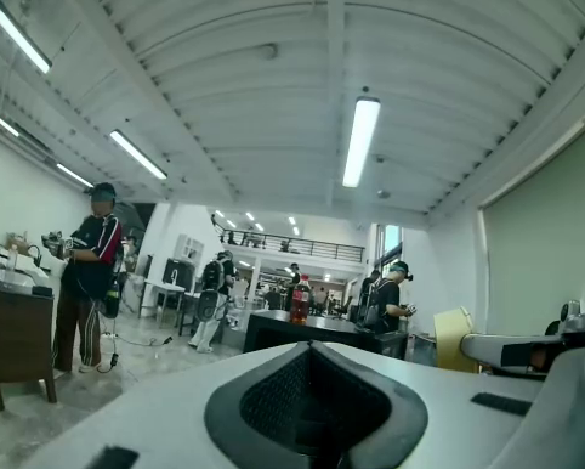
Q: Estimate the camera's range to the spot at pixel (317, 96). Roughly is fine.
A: 5 ft
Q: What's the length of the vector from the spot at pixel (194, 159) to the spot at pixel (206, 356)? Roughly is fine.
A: 9 ft
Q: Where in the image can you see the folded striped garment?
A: This image doesn't seem to have a folded striped garment in it.
